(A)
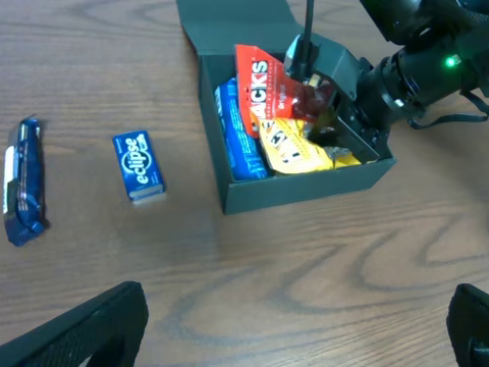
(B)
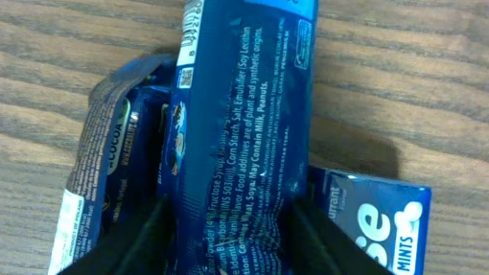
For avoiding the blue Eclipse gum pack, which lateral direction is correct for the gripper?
left
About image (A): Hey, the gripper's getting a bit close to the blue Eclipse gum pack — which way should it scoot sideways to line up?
left
